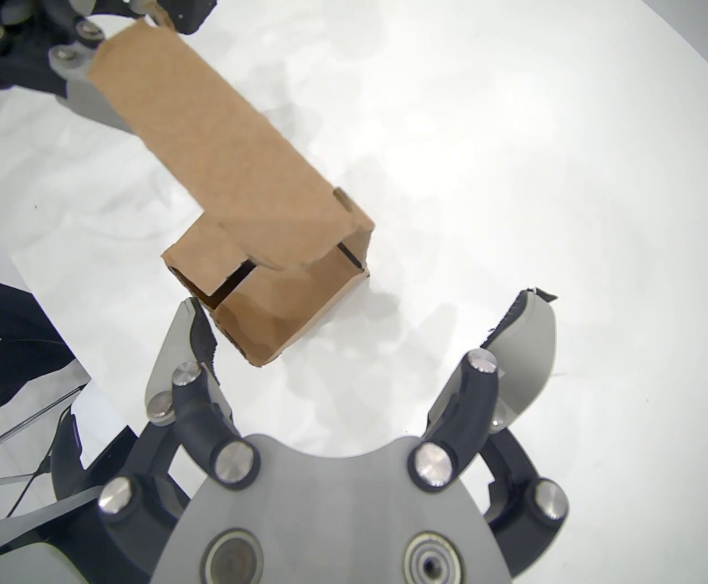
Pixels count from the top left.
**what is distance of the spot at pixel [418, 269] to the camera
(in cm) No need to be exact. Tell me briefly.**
Measured from the camera, the spot at pixel [418, 269] is 20 centimetres away.

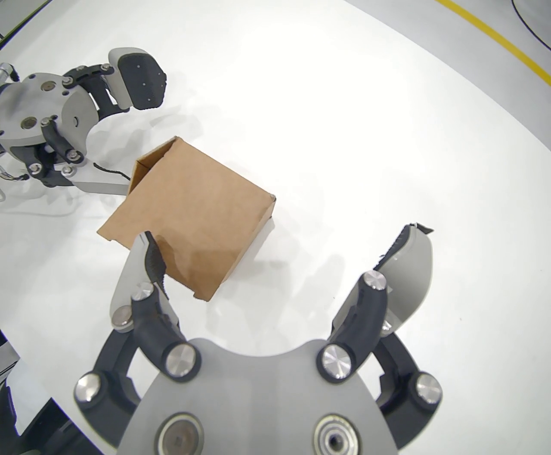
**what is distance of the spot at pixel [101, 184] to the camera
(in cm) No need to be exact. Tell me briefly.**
Measured from the camera, the spot at pixel [101, 184] is 15 centimetres away.

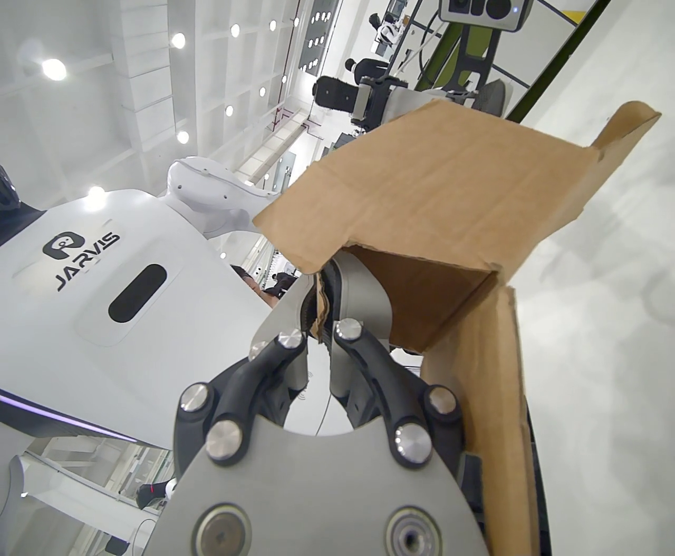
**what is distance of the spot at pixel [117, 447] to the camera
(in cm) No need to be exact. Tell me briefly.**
Measured from the camera, the spot at pixel [117, 447] is 346 centimetres away.

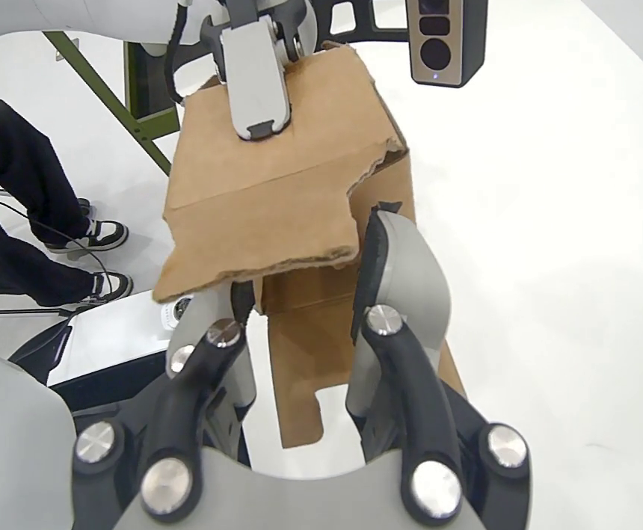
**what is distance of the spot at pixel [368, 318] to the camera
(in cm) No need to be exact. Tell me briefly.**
Measured from the camera, the spot at pixel [368, 318] is 9 centimetres away.

